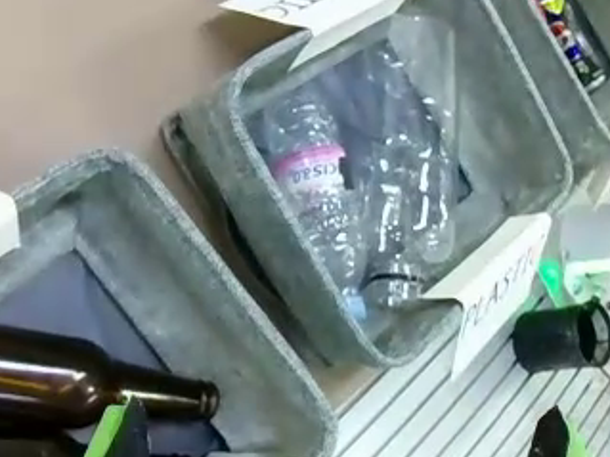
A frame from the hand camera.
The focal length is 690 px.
Are the camera and the spot at (x=113, y=174) separated by more than 80 centimeters? Answer yes or no.
no
Which of the spot at (x=412, y=159) and the spot at (x=375, y=0) is at the front, depth-wise?
The spot at (x=375, y=0) is nearer the lens.
Which one is more distant from the lens: the spot at (x=500, y=308) or the spot at (x=452, y=419)?
The spot at (x=452, y=419) is the farther one.
